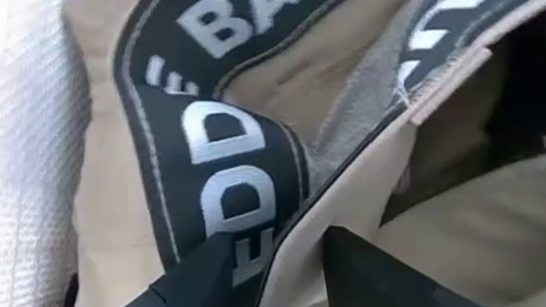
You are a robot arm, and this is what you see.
**Question:** How far do the fingertips need to slide left or right to match up with the lettered black waistband at pixel (210, 130) in centimetres? Digits only. Positive means right.
**Answer:** -1.8

**Question:** How much reach is still needed along the approach axis to get level with the lettered black waistband at pixel (210, 130) in centimetres? Digits only.
**Answer:** 1.7

**Question:** Find the gripper-frame vertical offset from the pointing axis to the lettered black waistband at pixel (210, 130). Measure in centimetres. Digits only. Count up as positive.
**Answer:** +2.7

